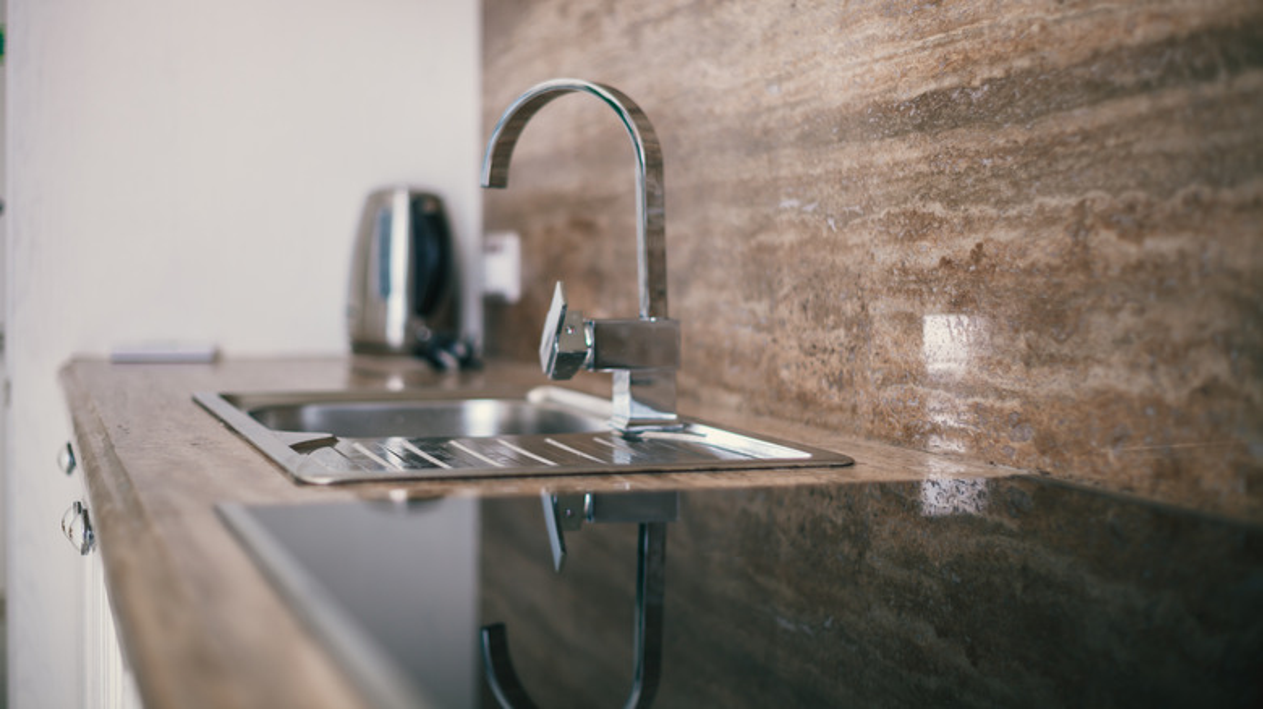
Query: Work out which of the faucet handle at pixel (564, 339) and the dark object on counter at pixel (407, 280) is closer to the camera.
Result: faucet handle
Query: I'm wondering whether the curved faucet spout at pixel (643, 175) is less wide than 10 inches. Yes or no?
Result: yes
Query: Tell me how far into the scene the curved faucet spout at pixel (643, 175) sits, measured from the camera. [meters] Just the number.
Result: 1.386
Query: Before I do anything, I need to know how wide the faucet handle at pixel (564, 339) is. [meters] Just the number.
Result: 0.044
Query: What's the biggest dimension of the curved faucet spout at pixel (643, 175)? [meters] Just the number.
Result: 0.229
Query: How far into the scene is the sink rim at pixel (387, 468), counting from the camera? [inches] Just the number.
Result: 48.1
